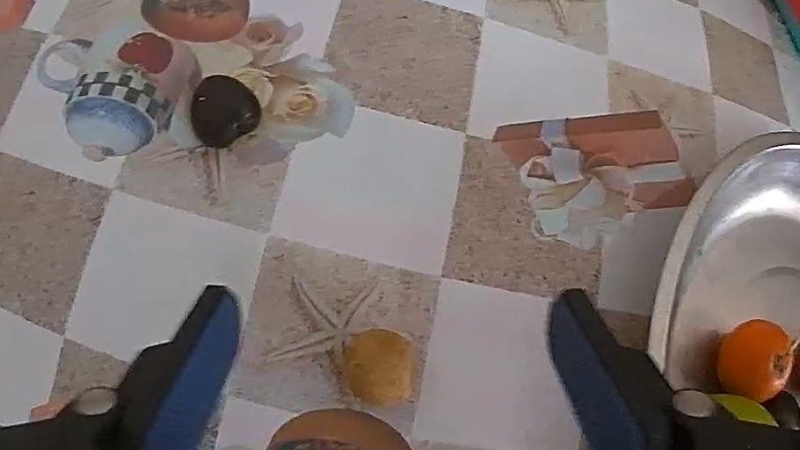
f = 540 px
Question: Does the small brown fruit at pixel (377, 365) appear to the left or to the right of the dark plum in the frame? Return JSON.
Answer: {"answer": "right"}

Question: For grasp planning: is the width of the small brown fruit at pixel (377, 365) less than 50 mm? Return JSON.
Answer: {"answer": true}

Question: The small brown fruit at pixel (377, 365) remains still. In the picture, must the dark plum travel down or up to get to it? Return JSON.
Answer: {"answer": "down"}

